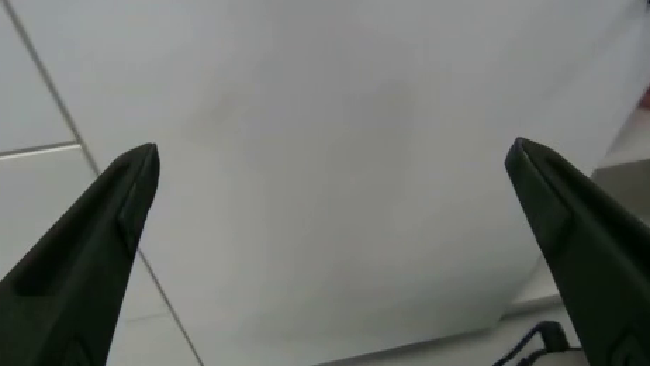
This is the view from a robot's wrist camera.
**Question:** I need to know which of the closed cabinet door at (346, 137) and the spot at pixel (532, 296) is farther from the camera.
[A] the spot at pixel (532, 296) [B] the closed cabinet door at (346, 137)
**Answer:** A

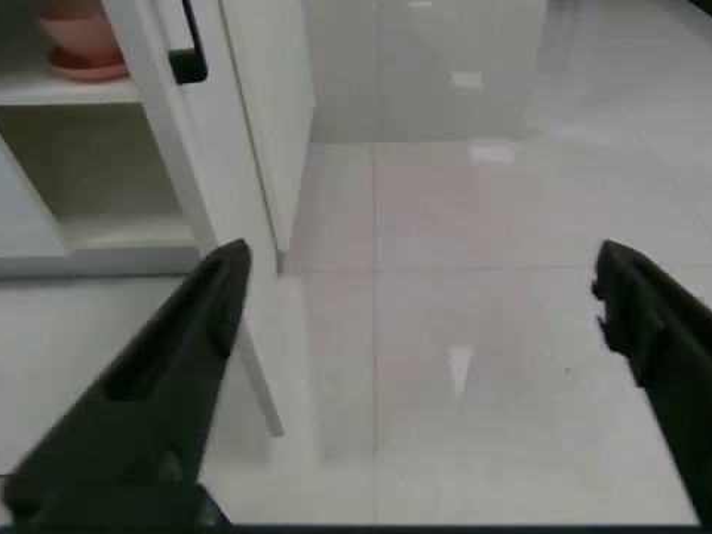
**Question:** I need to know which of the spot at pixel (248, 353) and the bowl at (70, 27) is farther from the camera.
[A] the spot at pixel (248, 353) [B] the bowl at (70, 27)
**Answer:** B

